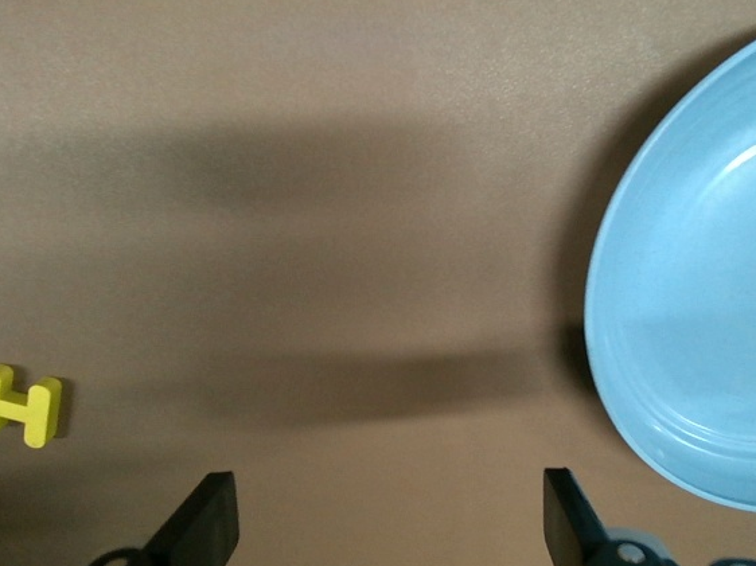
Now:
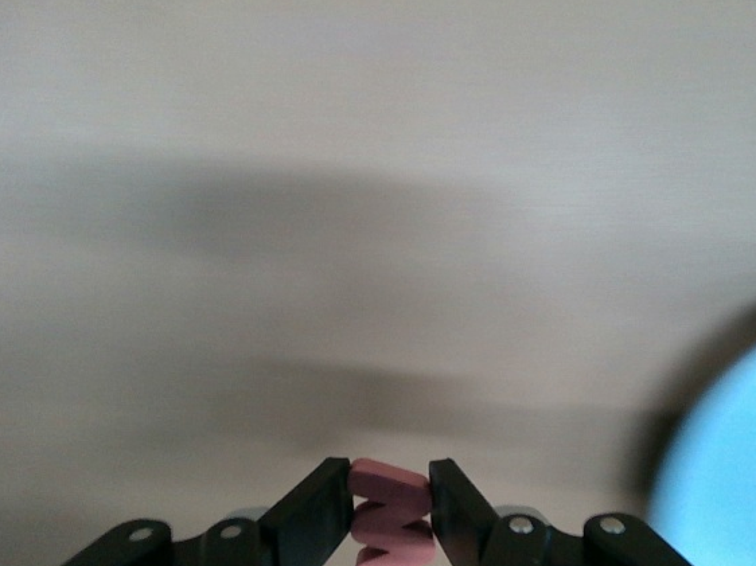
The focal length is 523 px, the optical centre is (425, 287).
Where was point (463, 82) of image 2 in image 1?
out of view
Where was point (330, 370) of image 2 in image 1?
[229, 245]
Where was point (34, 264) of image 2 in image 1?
out of view
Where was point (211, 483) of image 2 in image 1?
[146, 387]
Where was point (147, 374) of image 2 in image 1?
[46, 288]
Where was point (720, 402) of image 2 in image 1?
[648, 194]
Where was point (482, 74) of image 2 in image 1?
out of view
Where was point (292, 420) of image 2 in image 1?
[206, 306]
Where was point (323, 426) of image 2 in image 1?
[239, 307]
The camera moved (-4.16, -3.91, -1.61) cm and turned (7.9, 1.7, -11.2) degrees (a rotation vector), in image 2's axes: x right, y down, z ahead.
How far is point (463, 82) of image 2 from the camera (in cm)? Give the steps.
Same point in image 1: out of view, so can't triangulate
Depth ~ 20.2 cm
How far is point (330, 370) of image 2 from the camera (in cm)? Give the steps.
Same point in image 1: (229, 245)
Lens distortion: small
With the camera's turn undone = (229, 245) rotated by (-7.9, -1.7, 11.2) degrees = (218, 278)
Parallax in x = 218 - 330 = -112 px
Pixels from centre = 218 - 425 = -207 px
Depth = (focal length * move right - pixels from centre * move ahead) / parallax = (523 * (-4.16) - (-207) * (-1.61)) / (-112) = (-2175.68 - 333.27) / (-112) = -2508.95 / (-112) = 22.4 cm
